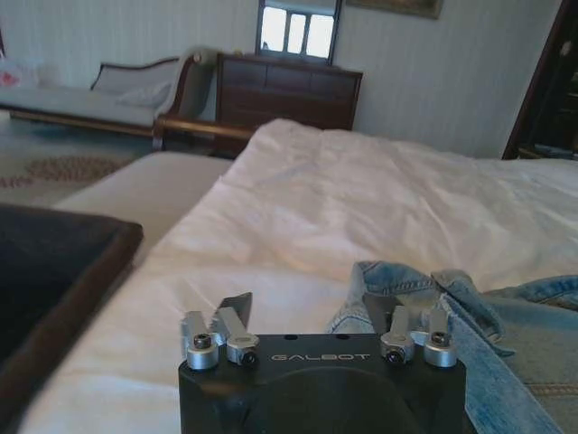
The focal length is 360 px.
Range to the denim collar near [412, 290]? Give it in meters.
0.400m, roughly.
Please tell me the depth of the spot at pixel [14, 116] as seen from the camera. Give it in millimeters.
Approximately 3519mm.
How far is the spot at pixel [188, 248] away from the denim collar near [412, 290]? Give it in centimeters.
Just about 28.1cm.
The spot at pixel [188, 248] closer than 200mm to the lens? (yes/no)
No.
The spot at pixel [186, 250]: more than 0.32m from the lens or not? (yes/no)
Yes.
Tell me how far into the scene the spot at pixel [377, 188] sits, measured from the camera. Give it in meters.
Estimated at 0.835m.
